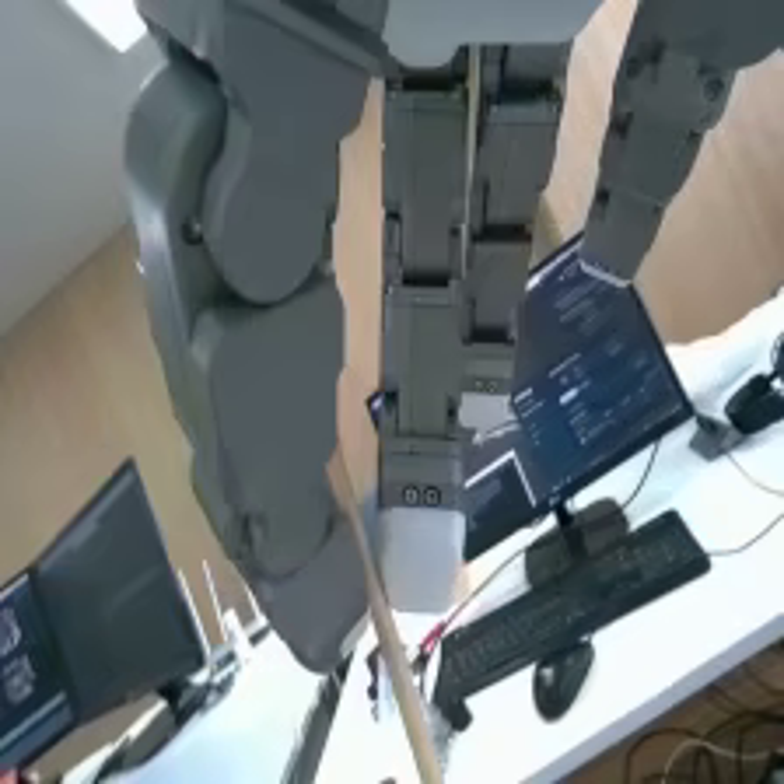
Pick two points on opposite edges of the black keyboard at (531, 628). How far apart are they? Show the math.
Real span ≈ 42.3 cm
Opposite edges: (439, 680), (690, 540)
Span in pixels = √((690 - 439)² + (680 - 540)²) = 287 px
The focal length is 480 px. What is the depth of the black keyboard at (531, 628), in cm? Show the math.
Depth = focal length × real span / span in pixels = 480 × 42.3 / 287 = 70.7 cm
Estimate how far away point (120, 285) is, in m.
2.895
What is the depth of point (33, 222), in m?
2.467
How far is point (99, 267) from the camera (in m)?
2.916
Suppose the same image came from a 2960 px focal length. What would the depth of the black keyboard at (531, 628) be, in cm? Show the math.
Depth = focal length × real span / span in pixels = 2960 × 42.3 / 287 = 436.3 cm
